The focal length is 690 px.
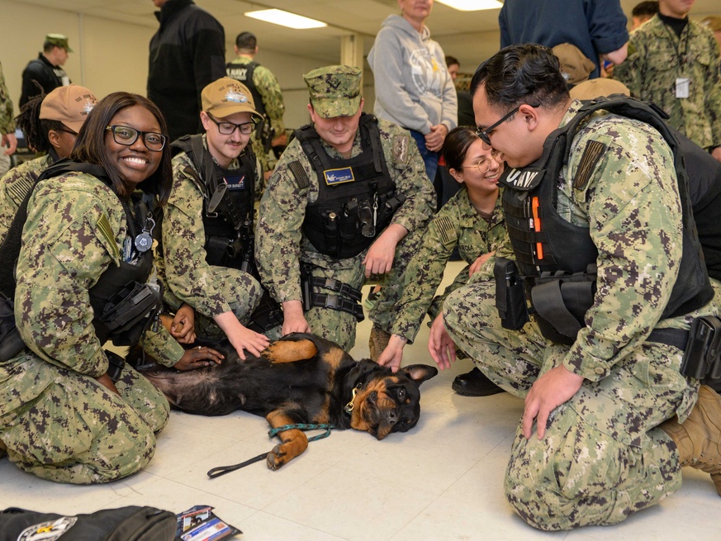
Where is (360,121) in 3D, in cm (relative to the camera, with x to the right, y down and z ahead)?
(0, -77, 355)

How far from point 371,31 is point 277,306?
34.9 ft

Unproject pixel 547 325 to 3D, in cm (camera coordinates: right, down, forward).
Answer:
(62, 18, 229)

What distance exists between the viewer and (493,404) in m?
3.09

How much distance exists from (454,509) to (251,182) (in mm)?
1986

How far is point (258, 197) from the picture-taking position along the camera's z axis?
155 inches

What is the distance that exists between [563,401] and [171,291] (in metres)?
1.98

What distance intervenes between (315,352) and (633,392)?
1.34 metres

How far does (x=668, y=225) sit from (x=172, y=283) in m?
2.09

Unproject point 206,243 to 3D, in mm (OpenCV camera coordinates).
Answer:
(-760, -134, 3352)

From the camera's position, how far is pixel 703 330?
2.05 metres

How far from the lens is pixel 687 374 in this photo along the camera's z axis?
2.07 metres

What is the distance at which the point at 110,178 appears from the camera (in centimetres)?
231

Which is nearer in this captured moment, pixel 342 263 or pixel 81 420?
pixel 81 420

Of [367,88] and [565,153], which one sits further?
[367,88]

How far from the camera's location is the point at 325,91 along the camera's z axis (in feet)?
10.7

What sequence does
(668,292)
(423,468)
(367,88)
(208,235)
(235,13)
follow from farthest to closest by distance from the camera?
1. (367,88)
2. (235,13)
3. (208,235)
4. (423,468)
5. (668,292)

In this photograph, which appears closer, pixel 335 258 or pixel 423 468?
pixel 423 468

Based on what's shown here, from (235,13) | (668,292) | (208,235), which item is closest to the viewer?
(668,292)

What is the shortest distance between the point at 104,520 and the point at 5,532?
23cm

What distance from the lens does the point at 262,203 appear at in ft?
11.1

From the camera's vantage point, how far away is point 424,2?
410 centimetres

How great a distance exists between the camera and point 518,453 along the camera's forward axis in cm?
213
